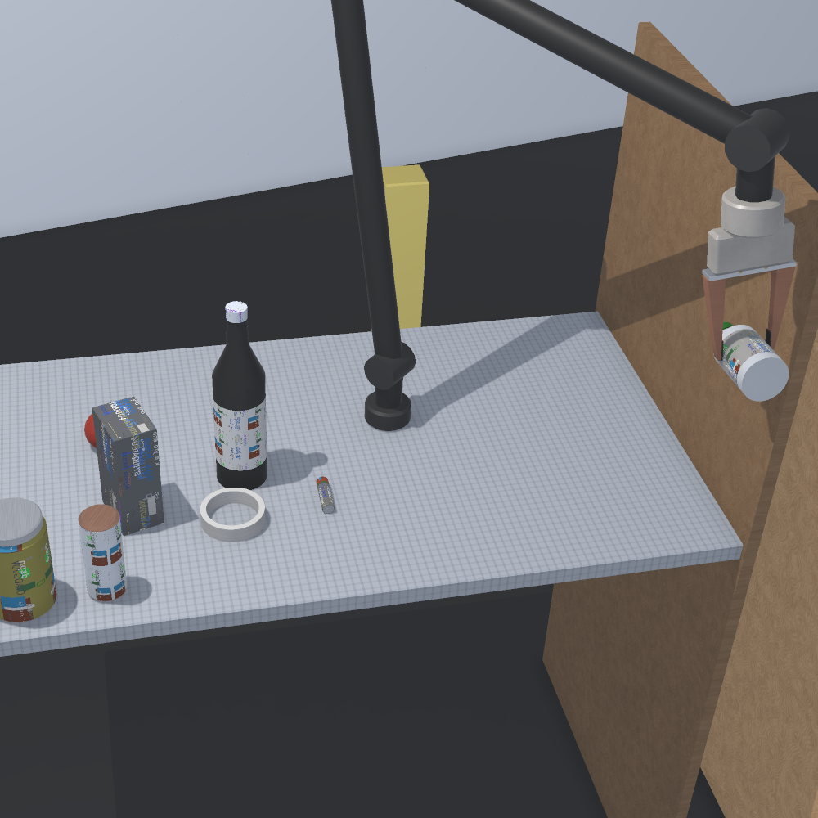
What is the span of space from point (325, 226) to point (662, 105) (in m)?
3.017

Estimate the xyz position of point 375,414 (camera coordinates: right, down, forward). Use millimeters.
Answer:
(-52, 8, 2162)

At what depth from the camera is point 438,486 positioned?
2076 mm

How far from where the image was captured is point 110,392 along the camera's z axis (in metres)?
2.228

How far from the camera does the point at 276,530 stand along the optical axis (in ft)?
6.494

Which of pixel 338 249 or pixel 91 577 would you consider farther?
pixel 338 249

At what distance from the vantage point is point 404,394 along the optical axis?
7.222ft

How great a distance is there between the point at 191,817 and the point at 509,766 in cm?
65.0

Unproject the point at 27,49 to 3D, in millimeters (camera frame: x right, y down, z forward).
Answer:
(-1147, -1080, 4121)

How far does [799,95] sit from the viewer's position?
564.7 centimetres

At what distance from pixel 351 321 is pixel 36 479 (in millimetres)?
2151

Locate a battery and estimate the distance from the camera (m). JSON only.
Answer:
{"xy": [325, 495], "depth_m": 2.019}

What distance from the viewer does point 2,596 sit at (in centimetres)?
177.7

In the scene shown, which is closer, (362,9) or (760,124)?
(760,124)

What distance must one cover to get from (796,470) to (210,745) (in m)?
1.319

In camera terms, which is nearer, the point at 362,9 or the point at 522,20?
the point at 522,20

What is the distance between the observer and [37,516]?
1.756 meters

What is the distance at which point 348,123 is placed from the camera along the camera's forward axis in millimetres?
1928
